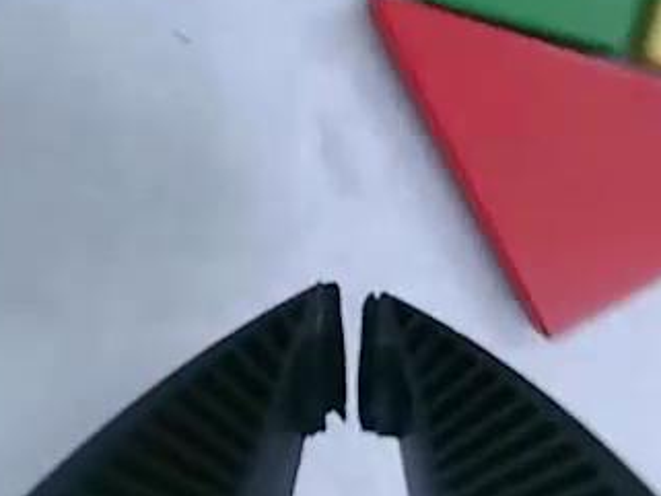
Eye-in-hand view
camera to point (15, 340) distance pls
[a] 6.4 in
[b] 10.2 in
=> [a] 6.4 in
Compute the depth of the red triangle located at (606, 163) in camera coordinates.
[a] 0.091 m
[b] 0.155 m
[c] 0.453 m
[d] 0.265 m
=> [b] 0.155 m
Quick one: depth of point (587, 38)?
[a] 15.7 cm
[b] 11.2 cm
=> [a] 15.7 cm
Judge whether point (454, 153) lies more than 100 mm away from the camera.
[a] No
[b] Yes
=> [b] Yes
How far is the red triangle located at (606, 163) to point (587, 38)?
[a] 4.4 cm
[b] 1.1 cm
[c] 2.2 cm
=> [c] 2.2 cm
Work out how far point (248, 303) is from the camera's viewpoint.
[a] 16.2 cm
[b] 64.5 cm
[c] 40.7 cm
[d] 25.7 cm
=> [a] 16.2 cm
